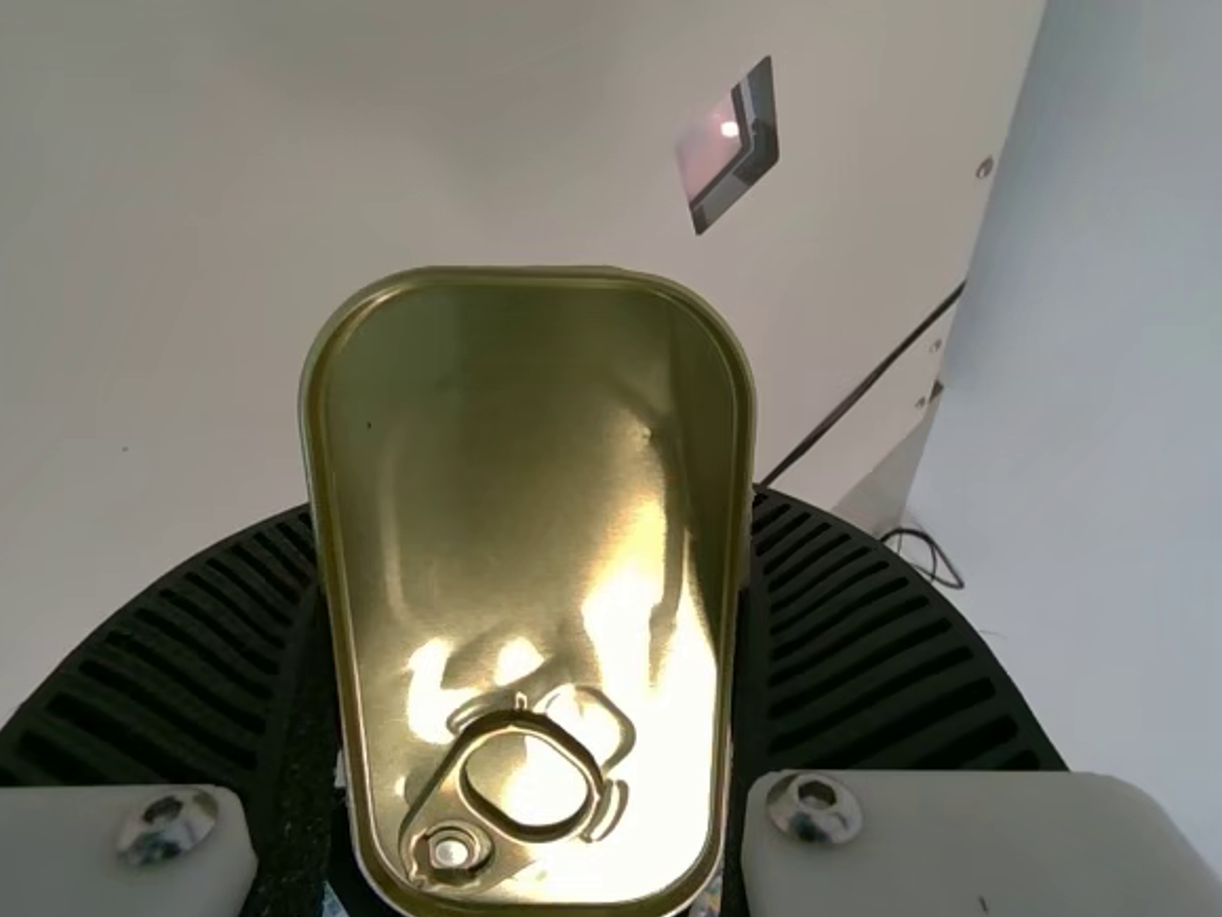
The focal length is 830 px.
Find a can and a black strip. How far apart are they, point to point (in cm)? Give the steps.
Can: pixel (529, 437), depth ≈ 10.2 cm
Black strip: pixel (866, 384), depth ≈ 71.9 cm
Offset in the image plane ≈ 25.6 cm
Depth offset = 71.9 − 10.2 = 61.7 cm
Total distance = √(offset in the image plane² + depth offset²) = √(25.6² + 61.7²) = 66.8 cm
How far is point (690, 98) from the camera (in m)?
0.301
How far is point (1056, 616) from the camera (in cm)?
109.5
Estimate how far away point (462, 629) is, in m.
0.109
